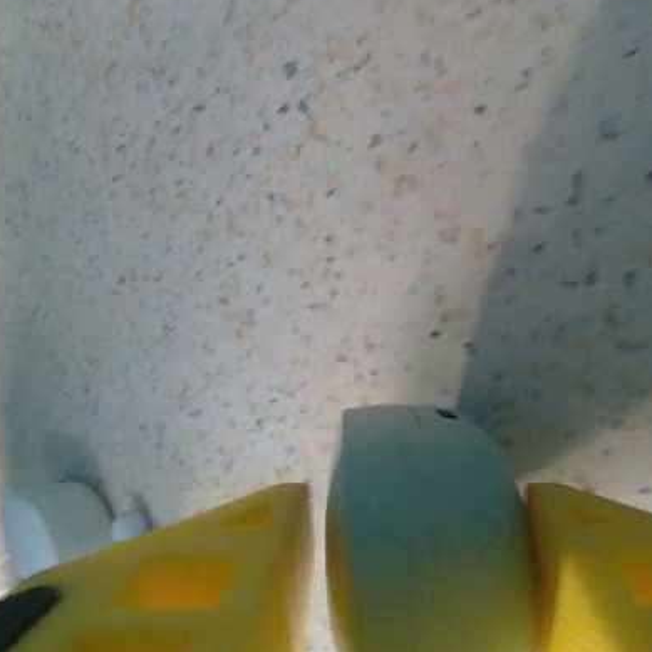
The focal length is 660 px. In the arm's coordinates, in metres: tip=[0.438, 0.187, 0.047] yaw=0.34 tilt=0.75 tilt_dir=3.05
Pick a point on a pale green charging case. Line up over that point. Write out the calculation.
Pale green charging case: pixel (421, 577)
Where the gripper would land: (419, 518)
Error right in the image: about 0.010 m
Error up in the image: about 0.002 m
Image right, in the arm's axes = (cos(yaw), sin(yaw)) = (cos(0.34), sin(0.34)) = (0.943, 0.333)
Image up, in the arm's axes = (-sin(yaw), cos(yaw)) = (-0.333, 0.943)
Move = error right * image right + error up * image up = 0.010 * (0.943, 0.333) + 0.002 * (-0.333, 0.943) = (0.009, 0.005) m
New position = tip + move = (0.438, 0.187) + (0.009, 0.005) = (0.447, 0.192) m
Distance to move = sqrt(0.009^2 + 0.005^2) = 0.010 m
Lined up before moving (within 0.02 m)? 0.010 < 0.02, so yes
